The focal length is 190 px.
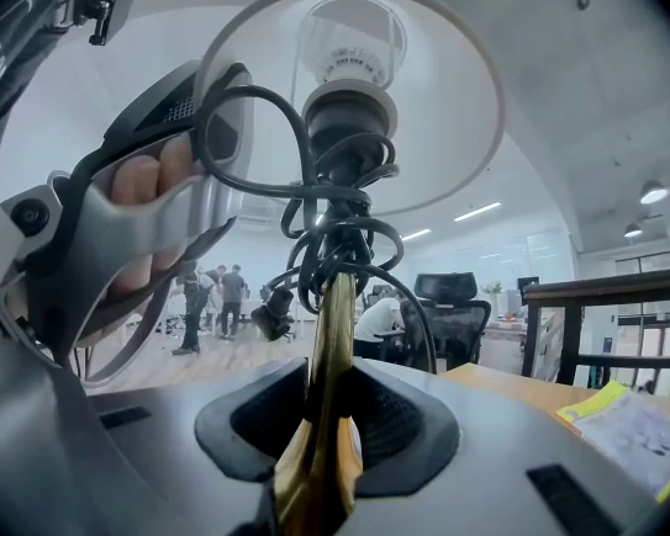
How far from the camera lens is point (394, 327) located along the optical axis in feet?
4.786

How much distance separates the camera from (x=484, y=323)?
0.859m

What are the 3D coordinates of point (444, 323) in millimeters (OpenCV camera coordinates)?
(628, 315, 963)

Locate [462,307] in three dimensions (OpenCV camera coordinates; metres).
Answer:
(0.680, 0.210, 0.885)

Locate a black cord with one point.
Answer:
(327, 237)

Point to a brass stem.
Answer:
(330, 348)

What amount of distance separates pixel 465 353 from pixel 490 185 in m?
4.691

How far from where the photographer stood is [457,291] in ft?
2.836

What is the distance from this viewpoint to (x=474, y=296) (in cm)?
84.4

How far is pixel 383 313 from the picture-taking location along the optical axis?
1.450m

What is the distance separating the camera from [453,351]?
1002 millimetres

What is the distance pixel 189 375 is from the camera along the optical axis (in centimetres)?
167.0

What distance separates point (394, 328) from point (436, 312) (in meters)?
0.561

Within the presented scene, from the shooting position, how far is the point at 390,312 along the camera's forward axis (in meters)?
1.445
